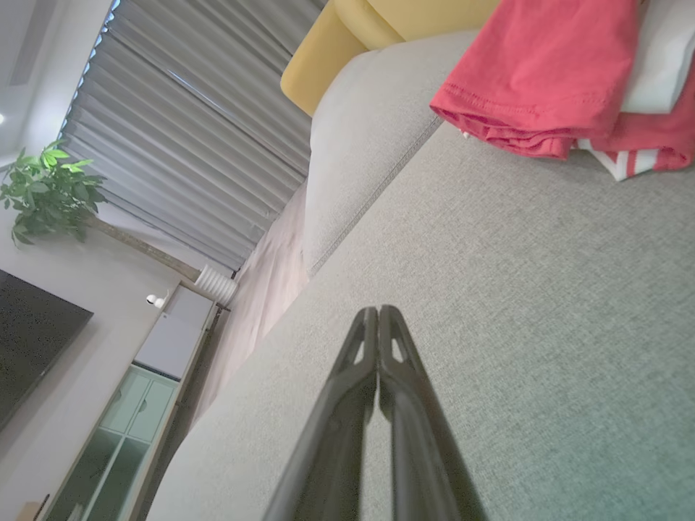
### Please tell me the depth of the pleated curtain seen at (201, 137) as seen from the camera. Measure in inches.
144.8

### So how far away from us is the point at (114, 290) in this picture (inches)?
119.9

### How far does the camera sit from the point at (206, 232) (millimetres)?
4167

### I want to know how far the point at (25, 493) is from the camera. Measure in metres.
1.744

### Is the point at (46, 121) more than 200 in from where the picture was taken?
no

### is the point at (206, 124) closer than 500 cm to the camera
yes

